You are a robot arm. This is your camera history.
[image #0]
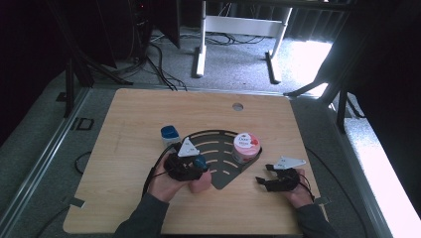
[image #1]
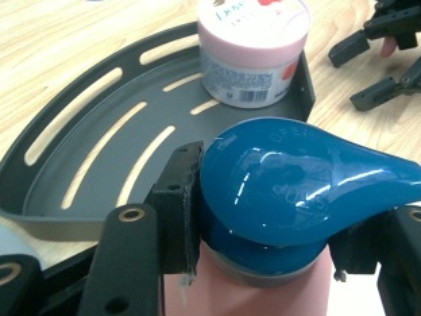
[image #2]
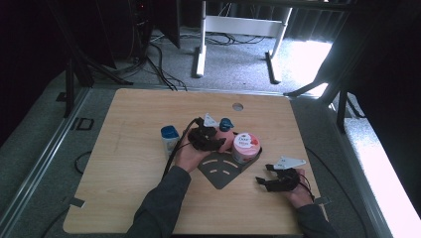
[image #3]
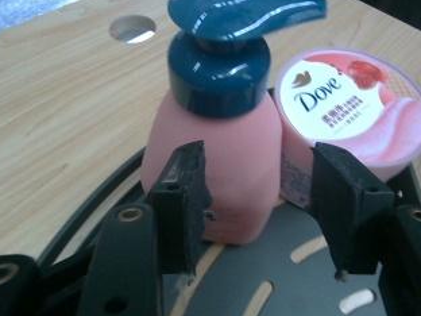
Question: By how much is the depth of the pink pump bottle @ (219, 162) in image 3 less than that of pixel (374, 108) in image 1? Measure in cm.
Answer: 17.3

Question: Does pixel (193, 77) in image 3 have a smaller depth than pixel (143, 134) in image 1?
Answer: Yep

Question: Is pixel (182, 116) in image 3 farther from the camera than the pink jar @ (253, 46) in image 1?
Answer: Nope

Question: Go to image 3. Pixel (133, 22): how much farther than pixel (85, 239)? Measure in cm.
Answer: 14.7

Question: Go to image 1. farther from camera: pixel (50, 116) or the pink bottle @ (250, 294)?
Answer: pixel (50, 116)

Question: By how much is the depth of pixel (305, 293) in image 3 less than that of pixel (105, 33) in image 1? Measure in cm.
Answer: 16.1

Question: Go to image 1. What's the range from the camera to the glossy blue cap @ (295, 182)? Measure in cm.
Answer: 7.2

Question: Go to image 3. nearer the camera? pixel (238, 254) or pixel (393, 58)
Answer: pixel (238, 254)

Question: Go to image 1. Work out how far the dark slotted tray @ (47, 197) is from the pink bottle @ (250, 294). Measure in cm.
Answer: 19.4

